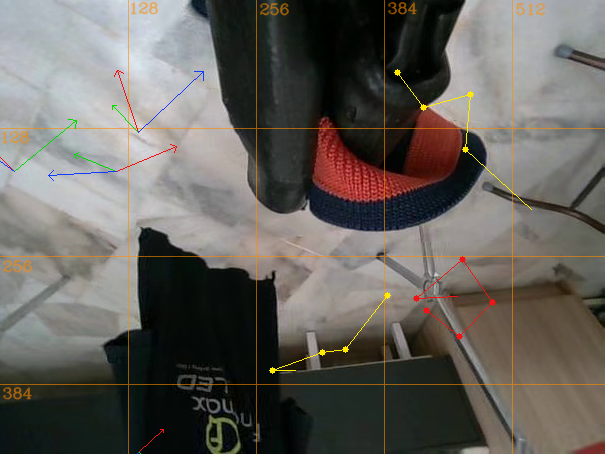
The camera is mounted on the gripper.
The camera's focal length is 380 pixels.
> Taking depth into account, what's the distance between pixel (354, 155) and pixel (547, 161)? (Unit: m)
about 1.228m
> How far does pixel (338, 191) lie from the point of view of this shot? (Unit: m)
about 0.071m
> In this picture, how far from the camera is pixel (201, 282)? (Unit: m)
about 0.860m
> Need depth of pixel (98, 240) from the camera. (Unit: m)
about 1.091m
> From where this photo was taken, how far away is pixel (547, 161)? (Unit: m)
about 1.066m
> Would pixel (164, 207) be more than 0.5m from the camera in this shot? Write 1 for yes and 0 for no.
1
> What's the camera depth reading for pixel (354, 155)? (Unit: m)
about 0.071m
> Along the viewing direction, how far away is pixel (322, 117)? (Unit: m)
about 0.069m
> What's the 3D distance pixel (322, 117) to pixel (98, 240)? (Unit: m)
about 1.183m
